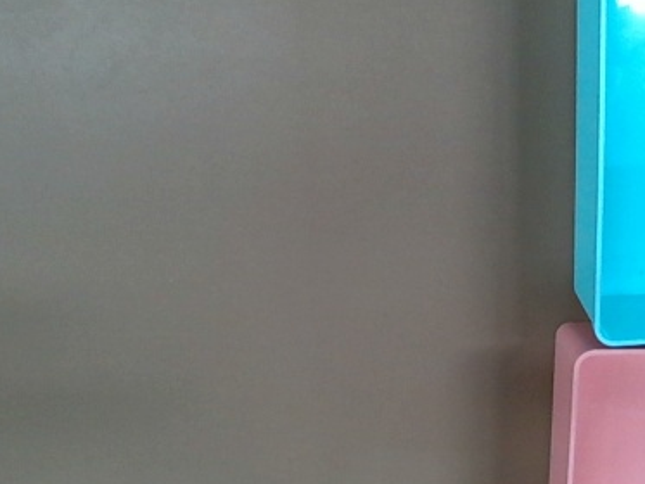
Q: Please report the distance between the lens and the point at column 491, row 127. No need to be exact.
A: 0.49 meters
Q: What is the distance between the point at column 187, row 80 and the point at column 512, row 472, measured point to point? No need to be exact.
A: 0.41 meters
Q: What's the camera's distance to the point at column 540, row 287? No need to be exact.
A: 0.51 meters
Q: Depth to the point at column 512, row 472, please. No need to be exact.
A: 0.55 meters
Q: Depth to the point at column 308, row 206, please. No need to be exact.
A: 0.52 meters
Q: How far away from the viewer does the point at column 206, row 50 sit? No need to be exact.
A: 0.51 meters
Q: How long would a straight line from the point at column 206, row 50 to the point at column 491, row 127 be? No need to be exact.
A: 0.22 meters
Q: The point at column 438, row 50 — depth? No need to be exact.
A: 0.48 meters
